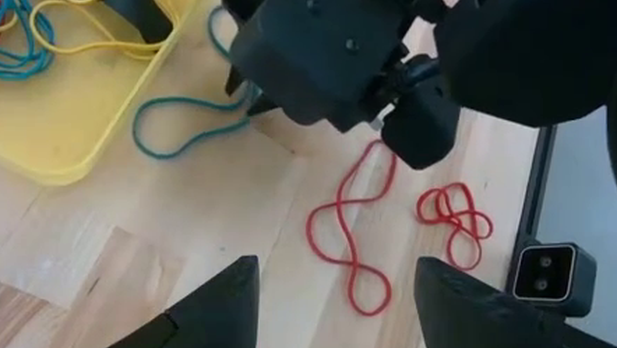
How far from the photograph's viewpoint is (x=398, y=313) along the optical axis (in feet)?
0.982

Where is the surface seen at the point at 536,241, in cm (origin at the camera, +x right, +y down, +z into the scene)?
(18.3, 5.4, 36.4)

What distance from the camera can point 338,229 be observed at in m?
0.295

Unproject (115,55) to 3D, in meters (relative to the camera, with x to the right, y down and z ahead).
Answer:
(-0.111, -0.068, 0.259)

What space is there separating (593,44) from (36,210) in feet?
0.790

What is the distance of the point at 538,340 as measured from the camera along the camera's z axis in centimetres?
6.5

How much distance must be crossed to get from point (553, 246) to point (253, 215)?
222 mm

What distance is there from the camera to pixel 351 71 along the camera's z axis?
0.551ft

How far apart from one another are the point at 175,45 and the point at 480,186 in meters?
0.248

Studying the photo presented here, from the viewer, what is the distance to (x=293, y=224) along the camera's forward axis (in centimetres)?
28.3

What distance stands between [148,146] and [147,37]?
0.061m

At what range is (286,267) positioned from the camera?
0.899 feet

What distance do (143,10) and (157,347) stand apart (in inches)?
9.13

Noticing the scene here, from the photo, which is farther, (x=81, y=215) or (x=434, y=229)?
(x=434, y=229)

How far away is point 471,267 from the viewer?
33.3cm

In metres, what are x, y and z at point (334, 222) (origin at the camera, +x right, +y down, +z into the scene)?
(0.017, 0.032, 0.295)

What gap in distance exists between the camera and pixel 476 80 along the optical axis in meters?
0.133

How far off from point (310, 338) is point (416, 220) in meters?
0.115

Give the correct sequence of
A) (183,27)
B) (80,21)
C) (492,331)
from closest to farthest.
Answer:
(492,331) → (80,21) → (183,27)

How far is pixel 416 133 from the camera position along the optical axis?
0.739 ft

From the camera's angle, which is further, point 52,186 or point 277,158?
point 277,158

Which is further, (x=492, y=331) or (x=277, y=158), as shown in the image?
(x=277, y=158)

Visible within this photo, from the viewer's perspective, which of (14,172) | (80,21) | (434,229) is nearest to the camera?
(14,172)
